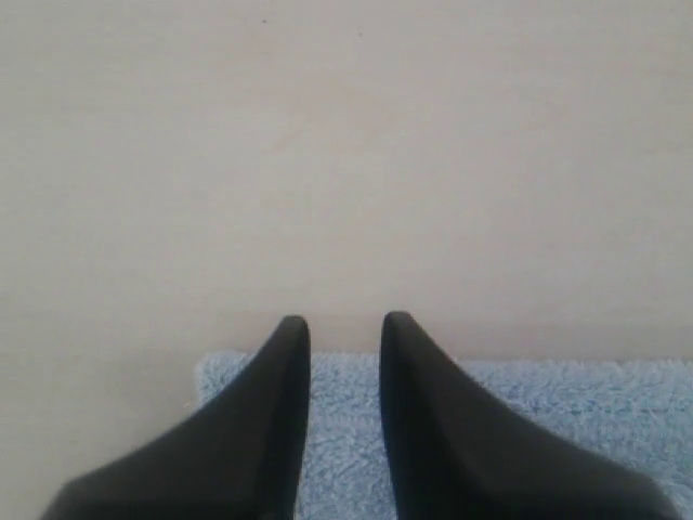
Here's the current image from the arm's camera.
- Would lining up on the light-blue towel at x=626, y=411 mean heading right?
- Yes.
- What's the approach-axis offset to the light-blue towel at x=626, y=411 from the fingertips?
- About 0.03 m.
